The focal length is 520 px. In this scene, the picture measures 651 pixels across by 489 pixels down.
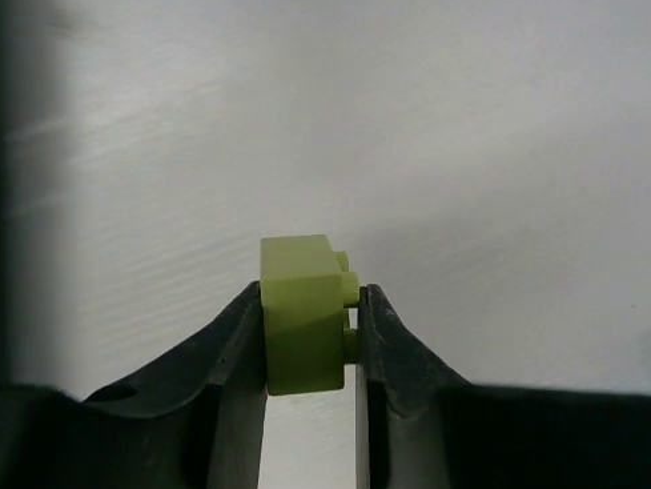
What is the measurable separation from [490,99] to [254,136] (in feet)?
0.320

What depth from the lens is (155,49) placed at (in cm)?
20.1

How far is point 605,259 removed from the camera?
227 millimetres

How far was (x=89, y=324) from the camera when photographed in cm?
21.8

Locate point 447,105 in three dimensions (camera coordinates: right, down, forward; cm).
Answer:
(5.0, -5.7, 21.1)

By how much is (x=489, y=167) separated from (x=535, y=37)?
2.16 inches

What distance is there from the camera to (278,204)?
0.214 m

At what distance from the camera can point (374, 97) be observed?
20.9 cm

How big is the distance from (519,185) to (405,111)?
58 mm

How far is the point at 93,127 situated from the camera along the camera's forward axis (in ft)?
0.670

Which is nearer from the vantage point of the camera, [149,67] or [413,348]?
[413,348]

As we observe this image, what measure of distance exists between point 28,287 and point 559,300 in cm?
22.7

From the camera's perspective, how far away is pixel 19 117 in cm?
20.2

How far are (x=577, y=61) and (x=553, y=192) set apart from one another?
0.178ft

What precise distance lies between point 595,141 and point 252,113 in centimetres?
14.4

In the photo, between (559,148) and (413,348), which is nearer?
(413,348)

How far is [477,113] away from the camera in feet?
0.697

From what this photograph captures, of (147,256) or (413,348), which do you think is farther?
(147,256)

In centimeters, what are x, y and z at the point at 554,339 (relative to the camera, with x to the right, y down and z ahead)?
(10.2, 4.2, 23.2)

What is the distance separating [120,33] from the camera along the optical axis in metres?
0.199

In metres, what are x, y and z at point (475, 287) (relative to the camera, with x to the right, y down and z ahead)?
(0.065, 0.018, 0.225)
